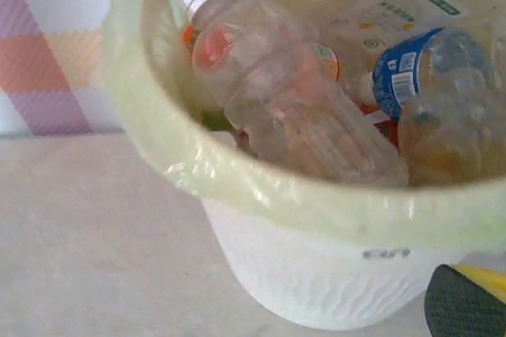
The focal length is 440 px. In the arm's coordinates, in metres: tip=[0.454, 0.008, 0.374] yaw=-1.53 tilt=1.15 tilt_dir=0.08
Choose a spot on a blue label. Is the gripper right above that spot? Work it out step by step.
Blue label: pixel (414, 73)
Where the gripper would land: below the picture
Gap right in the picture ≈ 0.125 m
Gap up in the picture ≈ 0.172 m
Picture right, in the arm's axes = (cos(yaw), sin(yaw)) = (cos(-1.53), sin(-1.53)) = (0.041, -0.999)
Picture up, in the arm's axes = (-sin(yaw), cos(yaw)) = (0.999, 0.041)
Move = gap right × picture right + gap up × picture up = 0.125 × (0.041, -0.999) + 0.172 × (0.999, 0.041) = (0.177, -0.118) m
Goal = tip + move = (0.454, 0.008) + (0.177, -0.118) = (0.631, -0.110) m
Distance to move = √(0.177² + (-0.118)²) = 0.213 m
Lined up (within 0.02 m)? 0.213 ≥ 0.02, so no
